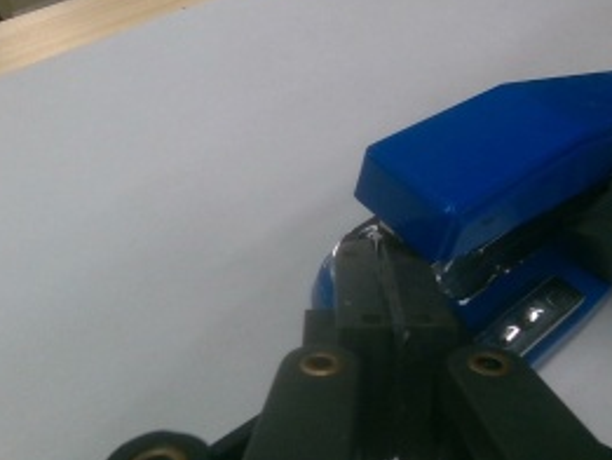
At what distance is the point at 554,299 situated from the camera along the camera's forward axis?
120mm

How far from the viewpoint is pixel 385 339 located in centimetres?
6.3

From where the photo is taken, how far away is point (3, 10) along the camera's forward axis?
118.5 cm

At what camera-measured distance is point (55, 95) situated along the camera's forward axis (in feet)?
0.691

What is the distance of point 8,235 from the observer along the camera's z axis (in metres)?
0.161

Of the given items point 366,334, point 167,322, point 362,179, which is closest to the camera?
point 366,334

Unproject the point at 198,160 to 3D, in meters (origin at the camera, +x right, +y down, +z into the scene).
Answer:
(-0.038, -0.024, 0.181)

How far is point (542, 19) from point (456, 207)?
20.8 centimetres

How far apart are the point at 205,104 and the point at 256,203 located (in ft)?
0.195

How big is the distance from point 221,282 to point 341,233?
0.039 m

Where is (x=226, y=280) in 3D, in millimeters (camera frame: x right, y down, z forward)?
(-23, 15, 147)

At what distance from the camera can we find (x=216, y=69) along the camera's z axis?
0.220 metres

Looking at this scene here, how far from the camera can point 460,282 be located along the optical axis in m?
0.105

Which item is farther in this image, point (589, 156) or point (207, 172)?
point (207, 172)

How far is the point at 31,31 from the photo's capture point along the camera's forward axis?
29.0 cm

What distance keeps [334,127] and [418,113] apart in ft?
0.110

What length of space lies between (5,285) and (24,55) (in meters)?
0.176

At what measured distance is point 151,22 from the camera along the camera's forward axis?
0.247m

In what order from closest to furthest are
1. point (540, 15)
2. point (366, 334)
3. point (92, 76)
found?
point (366, 334)
point (92, 76)
point (540, 15)

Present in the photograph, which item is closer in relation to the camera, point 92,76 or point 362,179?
point 362,179

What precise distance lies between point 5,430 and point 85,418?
0.018 meters

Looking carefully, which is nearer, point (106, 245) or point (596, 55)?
point (106, 245)

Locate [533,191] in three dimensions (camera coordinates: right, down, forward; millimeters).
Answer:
(42, -7, 92)
